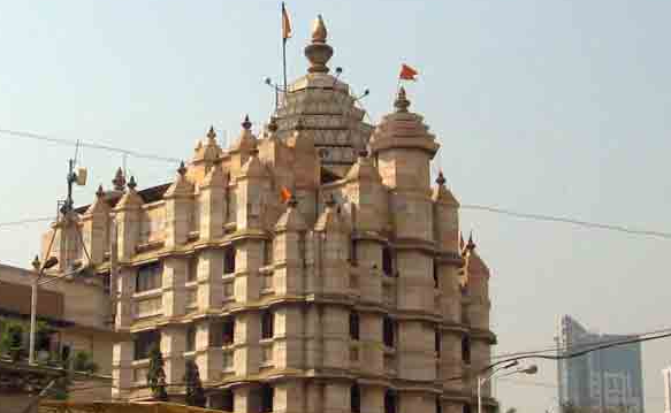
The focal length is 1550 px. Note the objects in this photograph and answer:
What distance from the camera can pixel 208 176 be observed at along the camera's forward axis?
73263mm

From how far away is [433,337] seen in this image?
235ft

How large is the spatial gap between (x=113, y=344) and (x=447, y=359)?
1691cm

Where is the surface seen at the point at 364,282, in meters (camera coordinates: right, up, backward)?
(1.30, -3.44, -70.19)

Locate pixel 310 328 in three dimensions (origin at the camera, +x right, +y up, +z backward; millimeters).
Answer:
(-1116, -5380, -68346)

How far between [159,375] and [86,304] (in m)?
4.35

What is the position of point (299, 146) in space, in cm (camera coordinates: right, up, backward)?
(-171, 287, -7431)

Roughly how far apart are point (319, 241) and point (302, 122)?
10.3 m

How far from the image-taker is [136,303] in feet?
245

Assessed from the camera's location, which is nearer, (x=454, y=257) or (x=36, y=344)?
(x=36, y=344)

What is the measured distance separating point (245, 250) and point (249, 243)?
0.36 meters

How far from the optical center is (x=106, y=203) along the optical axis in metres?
79.5

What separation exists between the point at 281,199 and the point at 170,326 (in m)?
7.84

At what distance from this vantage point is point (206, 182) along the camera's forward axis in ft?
240

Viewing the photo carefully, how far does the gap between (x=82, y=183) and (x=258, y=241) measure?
9415 millimetres

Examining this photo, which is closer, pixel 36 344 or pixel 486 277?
pixel 36 344

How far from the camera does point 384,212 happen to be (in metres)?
72.2

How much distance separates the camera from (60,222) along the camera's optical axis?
7911 cm

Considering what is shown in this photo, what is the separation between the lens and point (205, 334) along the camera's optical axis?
70921 millimetres

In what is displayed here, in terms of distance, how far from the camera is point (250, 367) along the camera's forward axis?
6881 centimetres
